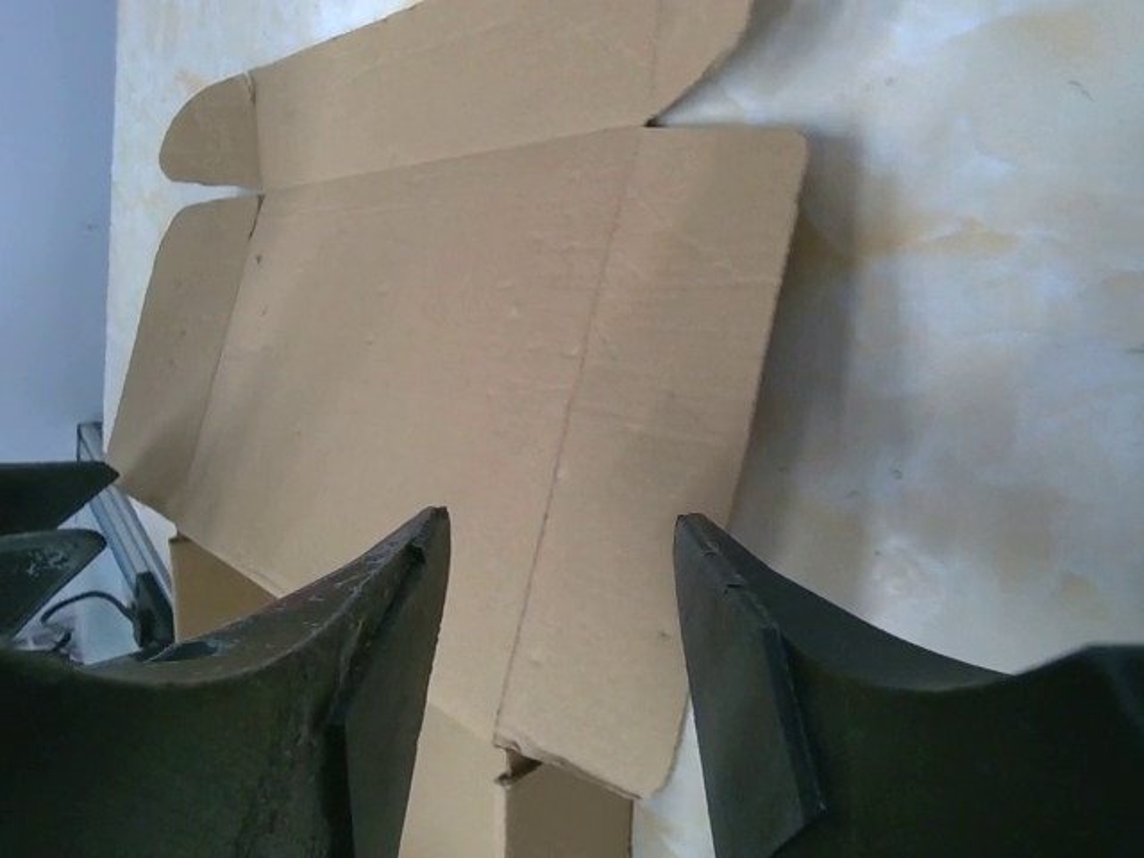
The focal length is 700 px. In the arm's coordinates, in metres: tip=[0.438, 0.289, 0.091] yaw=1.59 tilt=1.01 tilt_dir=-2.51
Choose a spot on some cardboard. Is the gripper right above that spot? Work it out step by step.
Cardboard: pixel (487, 302)
Spot straight below the gripper: (645, 506)
Error right in the picture ~ -0.076 m
Error up in the picture ~ 0.054 m
Picture right, in the arm's axes = (cos(yaw), sin(yaw)) = (cos(1.59), sin(1.59)) = (-0.019, 1.000)
Picture up, in the arm's axes = (-sin(yaw), cos(yaw)) = (-1.000, -0.019)
Move = error right * picture right + error up * picture up = -0.076 * (-0.019, 1.000) + 0.054 * (-1.000, -0.019) = (-0.053, -0.077) m
New position = tip + move = (0.438, 0.289) + (-0.053, -0.077) = (0.385, 0.212) m
Distance to move = sqrt((-0.053)**2 + (-0.077)**2) = 0.093 m
Lined up (within 0.02 m)? 0.093 >= 0.02, so no
